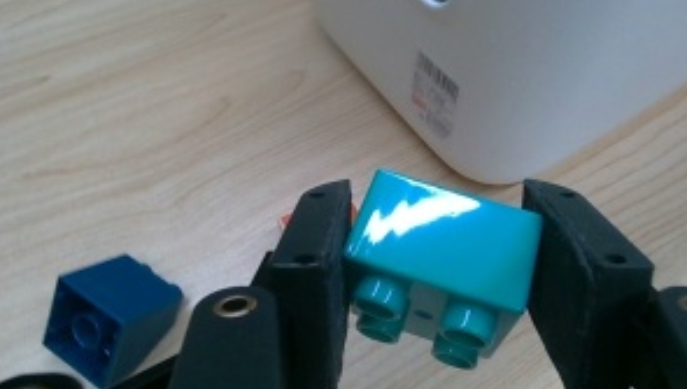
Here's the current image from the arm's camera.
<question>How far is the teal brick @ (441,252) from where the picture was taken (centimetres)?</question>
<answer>7.4cm</answer>
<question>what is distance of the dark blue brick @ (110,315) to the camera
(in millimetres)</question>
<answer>178mm</answer>
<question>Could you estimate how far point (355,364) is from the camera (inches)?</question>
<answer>7.8in</answer>
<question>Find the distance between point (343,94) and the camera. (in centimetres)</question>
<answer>26.9cm</answer>
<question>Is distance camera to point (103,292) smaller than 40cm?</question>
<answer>yes</answer>
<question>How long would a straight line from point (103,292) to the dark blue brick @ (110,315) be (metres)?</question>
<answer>0.011m</answer>
